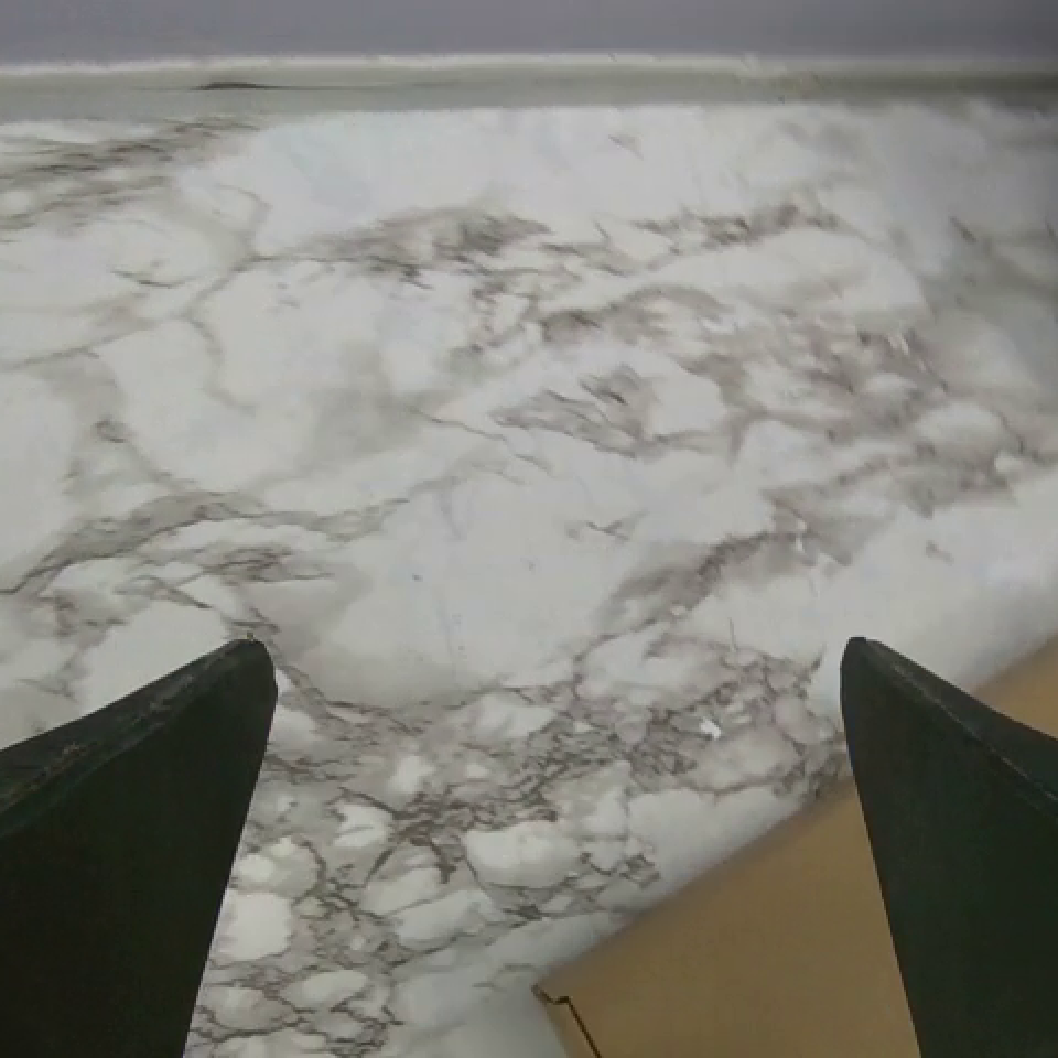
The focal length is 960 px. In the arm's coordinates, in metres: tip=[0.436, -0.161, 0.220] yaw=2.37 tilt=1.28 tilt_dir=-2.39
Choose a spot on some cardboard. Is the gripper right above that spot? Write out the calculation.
Cardboard: at (750, 975)
Going straight down, the gripper lands at: (486, 821)
Error right in the image ≈ 0.074 m
Error up in the image ≈ -0.049 m
Image right, in the arm's axes = (cos(yaw), sin(yaw)) = (cos(2.37), sin(2.37)) = (-0.717, 0.697)
Image up, in the arm's axes = (-sin(yaw), cos(yaw)) = (-0.697, -0.717)
Move = error right × image right + error up × image up = 0.074 × (-0.717, 0.697) + (-0.049) × (-0.697, -0.717) = (-0.019, 0.087) m
Target = tip + move = (0.436, -0.161) + (-0.019, 0.087) = (0.417, -0.074) m
Length of the move = √((-0.019)² + 0.087²) = 0.089 m
Lined up (within 0.02 m)? 0.089 ≥ 0.02, so no
